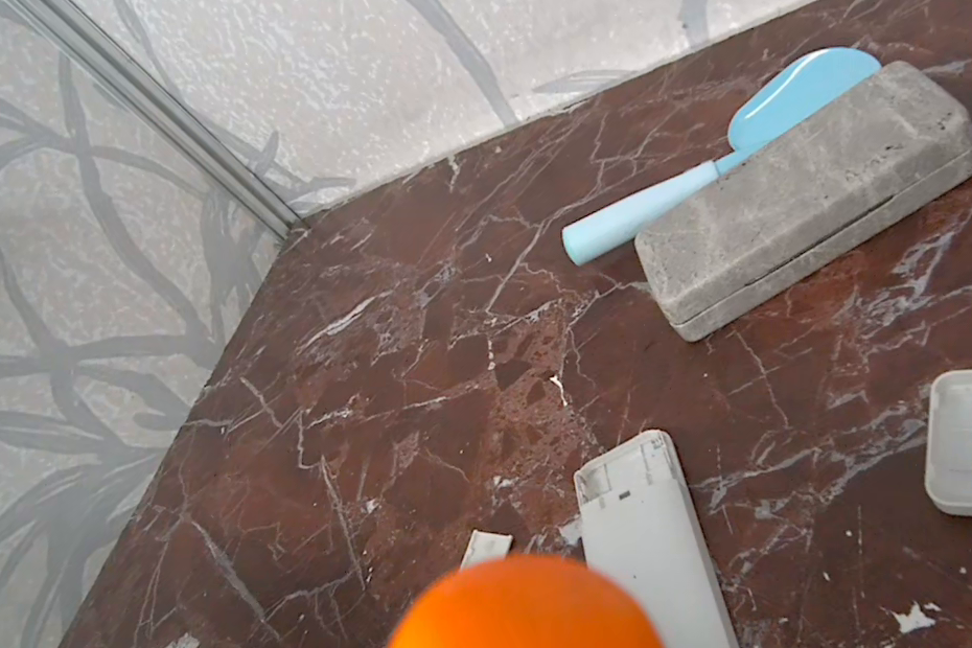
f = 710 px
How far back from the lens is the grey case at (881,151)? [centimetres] Approximately 33.5 cm.
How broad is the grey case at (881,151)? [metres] Approximately 0.068 m.
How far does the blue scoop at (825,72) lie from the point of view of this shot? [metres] Approximately 0.413 m.
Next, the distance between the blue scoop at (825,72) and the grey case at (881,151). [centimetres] Approximately 10.1 cm.
